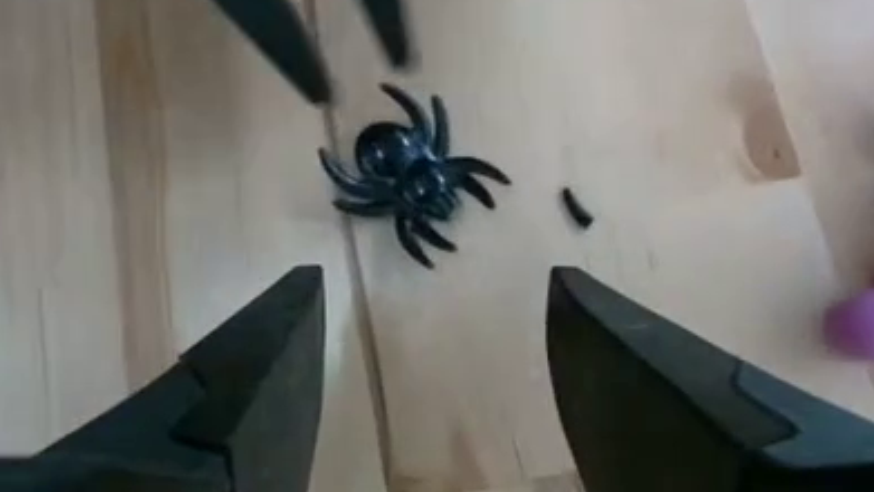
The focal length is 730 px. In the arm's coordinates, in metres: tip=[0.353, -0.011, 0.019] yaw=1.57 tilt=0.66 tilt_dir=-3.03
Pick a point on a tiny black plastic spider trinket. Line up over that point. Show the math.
Tiny black plastic spider trinket: at (410, 182)
Going straight down, the gripper lands at: (447, 326)
Gap right in the image ≈ -0.006 m
Gap up in the image ≈ 0.026 m
Image right, in the arm's axes = (cos(yaw), sin(yaw)) = (cos(1.57), sin(1.57)) = (0.001, 1.000)
Image up, in the arm's axes = (-sin(yaw), cos(yaw)) = (-1.000, 0.001)
Move = gap right × image right + gap up × image up = -0.006 × (0.001, 1.000) + 0.026 × (-1.000, 0.001) = (-0.026, -0.006) m
Goal = tip + move = (0.353, -0.011) + (-0.026, -0.006) = (0.327, -0.017) m
Distance to move = √((-0.026)² + (-0.006)²) = 0.027 m
Lined up already (within 0.02 m)? 0.027 ≥ 0.02, so no
